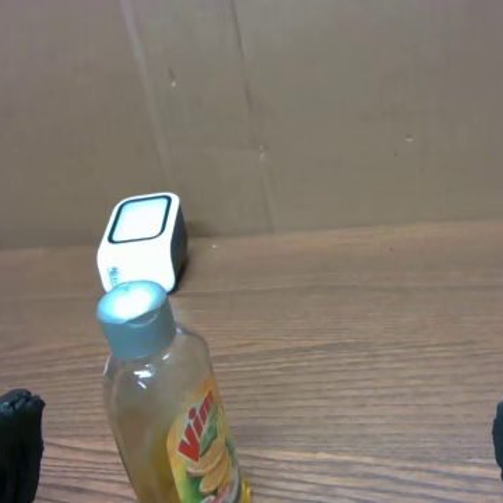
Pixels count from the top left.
the yellow dish-soap bottle left/right of gripper = Left.
fingertip plane to the yellow dish-soap bottle = 92 millimeters.
